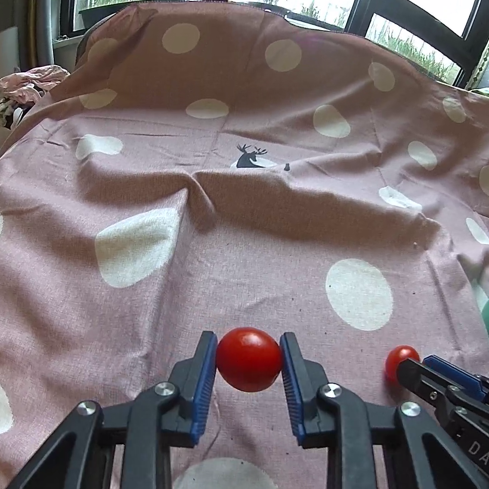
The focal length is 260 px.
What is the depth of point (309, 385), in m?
0.08
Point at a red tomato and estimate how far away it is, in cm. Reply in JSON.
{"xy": [249, 356], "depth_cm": 10.1}
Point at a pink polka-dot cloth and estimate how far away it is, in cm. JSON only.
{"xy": [326, 165], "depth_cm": 28.4}
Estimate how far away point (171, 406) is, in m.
0.07
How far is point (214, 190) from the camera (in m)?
0.22
